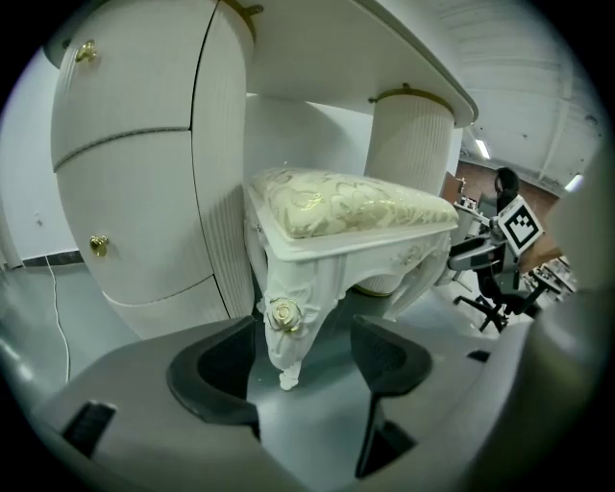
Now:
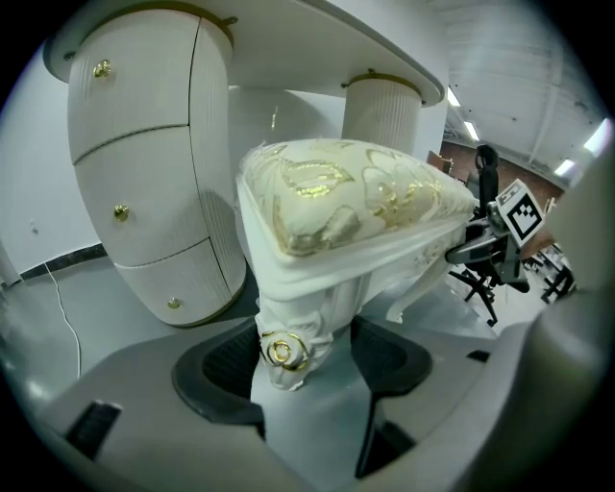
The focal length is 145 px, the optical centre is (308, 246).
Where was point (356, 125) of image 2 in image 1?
[384, 147]
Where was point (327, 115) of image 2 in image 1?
[350, 134]
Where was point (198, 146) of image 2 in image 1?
[202, 158]
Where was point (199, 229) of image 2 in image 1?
[201, 265]
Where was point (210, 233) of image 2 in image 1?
[215, 269]
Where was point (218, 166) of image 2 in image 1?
[228, 185]
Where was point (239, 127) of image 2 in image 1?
[255, 138]
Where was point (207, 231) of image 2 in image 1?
[210, 267]
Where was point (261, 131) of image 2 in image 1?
[279, 144]
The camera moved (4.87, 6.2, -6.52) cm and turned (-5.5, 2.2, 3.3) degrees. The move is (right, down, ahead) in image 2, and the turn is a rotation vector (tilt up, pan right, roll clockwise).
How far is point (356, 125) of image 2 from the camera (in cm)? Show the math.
In image 1: (384, 147)
Lens distortion: too large to triangulate
Depth by eye ≈ 41.1 cm
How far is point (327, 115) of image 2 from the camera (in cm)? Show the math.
In image 1: (350, 134)
Lens distortion: too large to triangulate
Depth by eye ≈ 64.3 cm
